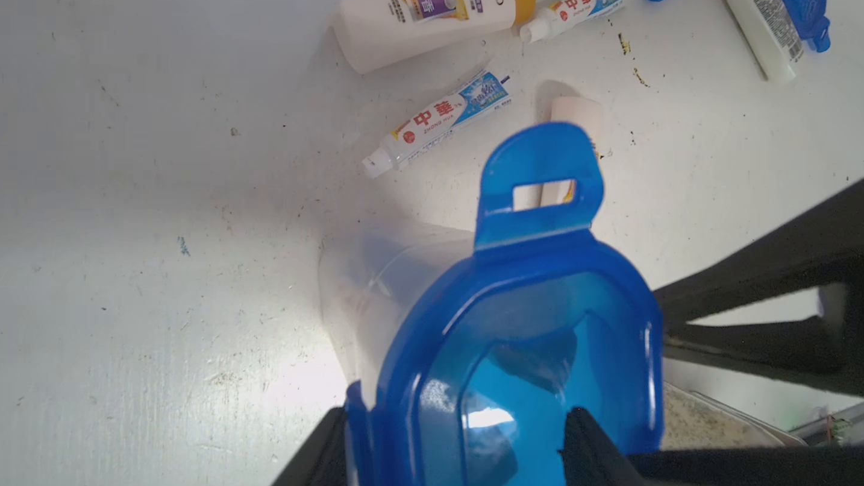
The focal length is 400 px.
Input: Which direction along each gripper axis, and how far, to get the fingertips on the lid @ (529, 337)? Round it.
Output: About 0.02 m right, 0.01 m up and 0.01 m forward.
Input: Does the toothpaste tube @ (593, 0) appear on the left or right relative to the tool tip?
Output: Right, as far as I can tell.
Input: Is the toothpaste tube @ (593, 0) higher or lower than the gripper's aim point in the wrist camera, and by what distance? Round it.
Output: Move 0.07 m up.
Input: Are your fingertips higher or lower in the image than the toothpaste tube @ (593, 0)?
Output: The fingertips are lower in the image.
